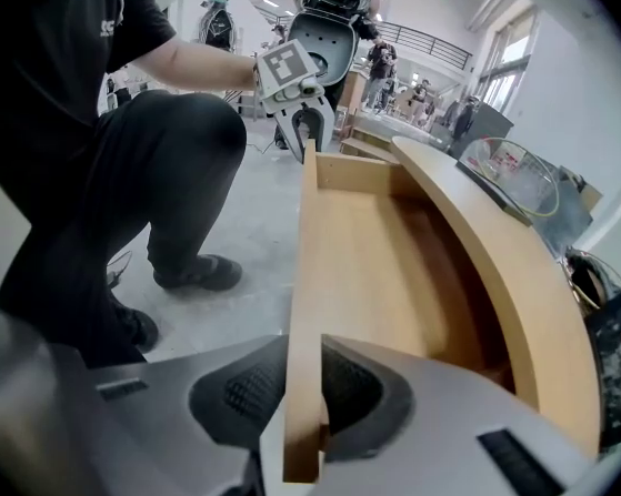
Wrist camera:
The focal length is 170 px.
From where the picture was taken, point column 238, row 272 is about 51.5 centimetres away.
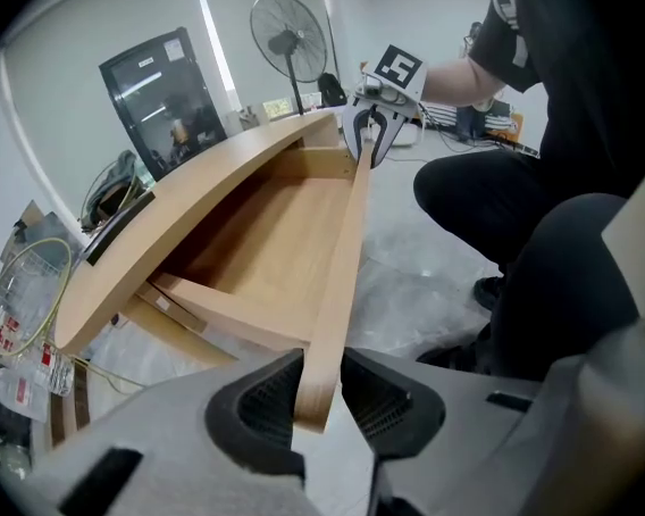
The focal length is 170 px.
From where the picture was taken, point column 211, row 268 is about 17.8 centimetres away.
